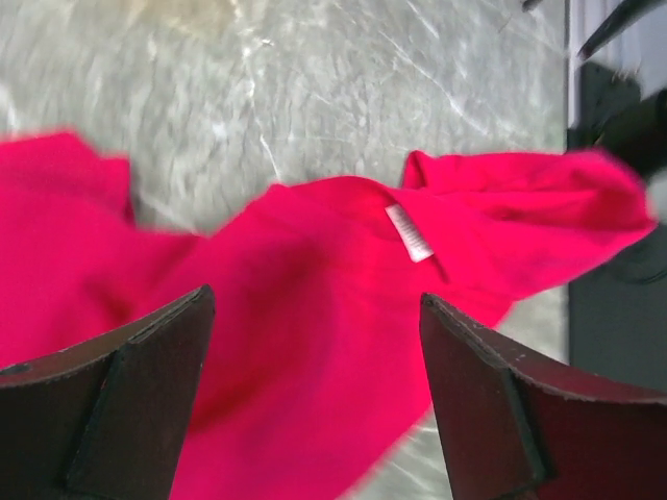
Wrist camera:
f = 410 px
Prompt: i need the depth for the spot at pixel (599, 39)
I need it in inches. Reply in plain English.
Response: 6.8 inches.

Prompt: What is the Euclidean distance between the spot at pixel (142, 278) and the spot at pixel (599, 39), in inches? Reply in plain English.
Response: Just about 9.5 inches.

Prompt: How far off is the spot at pixel (205, 407) from whoever took this picture, in inches? Reply in plain English.
Response: Somewhere near 8.2 inches.

Prompt: Judge whether the spot at pixel (232, 235) lies more than 20 inches away from the camera. True or false?
Response: false

